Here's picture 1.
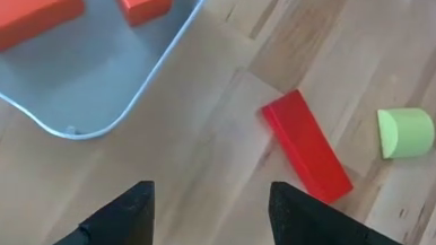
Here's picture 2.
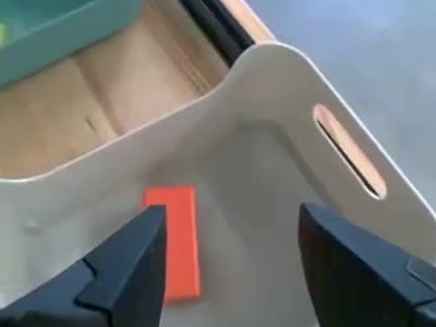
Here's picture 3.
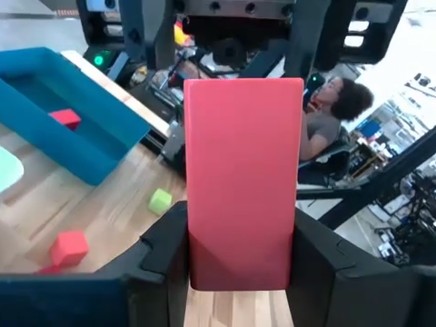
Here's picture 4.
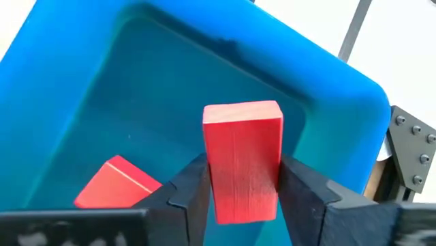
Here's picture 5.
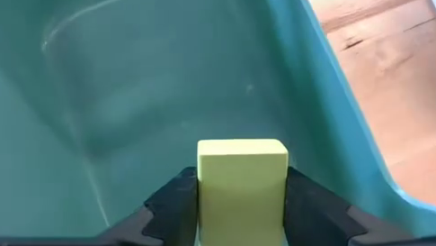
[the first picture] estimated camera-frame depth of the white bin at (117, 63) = 231 mm.
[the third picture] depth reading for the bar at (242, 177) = 80 mm.
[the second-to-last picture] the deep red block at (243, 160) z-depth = 90 mm.
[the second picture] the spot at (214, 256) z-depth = 262 mm.
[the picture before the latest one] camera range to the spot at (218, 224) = 176 mm.
